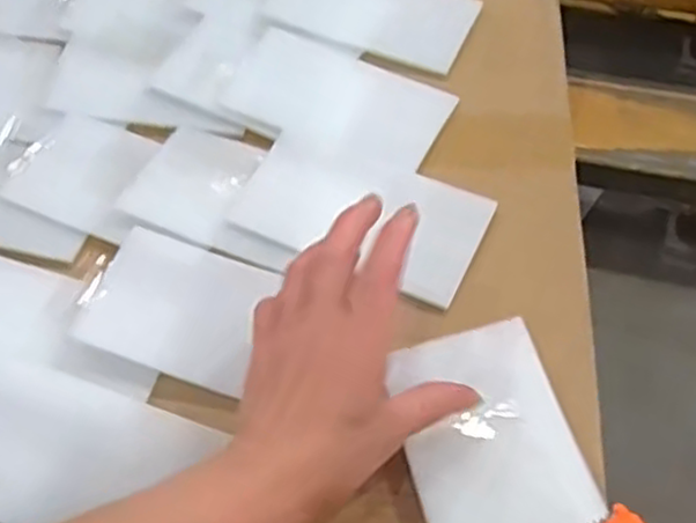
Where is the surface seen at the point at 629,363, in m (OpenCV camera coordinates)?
(0.376, 0.137, 1.058)

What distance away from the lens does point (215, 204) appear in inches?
19.37

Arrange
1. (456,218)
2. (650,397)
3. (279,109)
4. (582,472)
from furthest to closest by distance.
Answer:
1. (650,397)
2. (279,109)
3. (456,218)
4. (582,472)

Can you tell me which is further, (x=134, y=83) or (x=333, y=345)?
(x=134, y=83)

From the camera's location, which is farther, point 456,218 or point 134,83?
point 134,83

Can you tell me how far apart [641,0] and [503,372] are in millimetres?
1110

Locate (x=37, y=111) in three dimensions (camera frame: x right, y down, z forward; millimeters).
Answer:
(-210, -101, 551)

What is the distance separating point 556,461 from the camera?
37.6 centimetres

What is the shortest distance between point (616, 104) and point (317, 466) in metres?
0.938

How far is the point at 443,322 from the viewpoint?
0.444 metres

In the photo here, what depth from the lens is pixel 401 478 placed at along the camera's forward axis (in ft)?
1.298

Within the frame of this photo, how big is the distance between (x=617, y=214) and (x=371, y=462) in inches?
37.33

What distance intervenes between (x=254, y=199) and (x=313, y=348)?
0.171 metres

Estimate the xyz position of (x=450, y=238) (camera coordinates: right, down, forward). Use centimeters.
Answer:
(6.0, -1.3, 47.3)

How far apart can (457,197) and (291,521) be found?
9.56 inches

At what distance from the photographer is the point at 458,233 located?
47.6 centimetres

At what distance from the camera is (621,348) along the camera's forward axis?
107.1cm

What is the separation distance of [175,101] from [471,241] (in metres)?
0.231

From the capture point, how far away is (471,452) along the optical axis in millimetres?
382

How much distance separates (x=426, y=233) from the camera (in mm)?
474

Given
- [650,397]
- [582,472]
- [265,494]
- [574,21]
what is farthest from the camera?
[574,21]

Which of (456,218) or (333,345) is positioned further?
(456,218)

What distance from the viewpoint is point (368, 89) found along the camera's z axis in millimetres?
545
